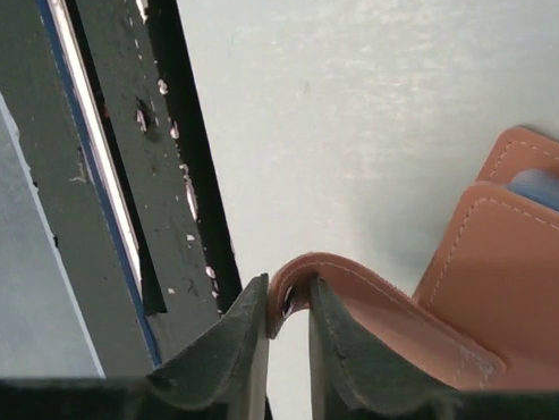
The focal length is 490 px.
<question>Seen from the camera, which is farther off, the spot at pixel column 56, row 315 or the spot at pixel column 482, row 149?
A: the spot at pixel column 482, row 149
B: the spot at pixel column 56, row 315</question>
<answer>B</answer>
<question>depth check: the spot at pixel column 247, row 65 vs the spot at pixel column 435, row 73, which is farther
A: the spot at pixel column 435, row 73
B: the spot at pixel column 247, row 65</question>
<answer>B</answer>
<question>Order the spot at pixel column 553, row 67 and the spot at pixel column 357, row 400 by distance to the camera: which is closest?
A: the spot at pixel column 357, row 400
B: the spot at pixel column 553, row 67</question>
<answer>A</answer>
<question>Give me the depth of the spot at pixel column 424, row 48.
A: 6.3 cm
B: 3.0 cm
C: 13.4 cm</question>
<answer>C</answer>
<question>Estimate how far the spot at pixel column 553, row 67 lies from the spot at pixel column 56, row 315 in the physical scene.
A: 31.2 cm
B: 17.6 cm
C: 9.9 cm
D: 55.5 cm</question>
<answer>A</answer>
